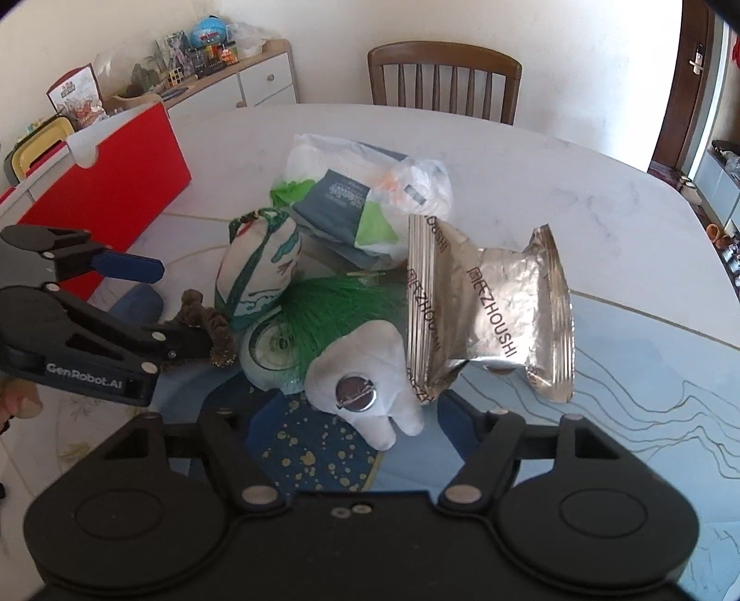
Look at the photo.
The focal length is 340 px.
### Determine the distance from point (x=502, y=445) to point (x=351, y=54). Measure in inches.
48.8

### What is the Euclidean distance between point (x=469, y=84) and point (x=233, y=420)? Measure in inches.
43.2

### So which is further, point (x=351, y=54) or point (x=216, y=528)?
point (x=351, y=54)

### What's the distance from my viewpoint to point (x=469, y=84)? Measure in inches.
32.7

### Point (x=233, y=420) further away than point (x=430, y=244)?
no

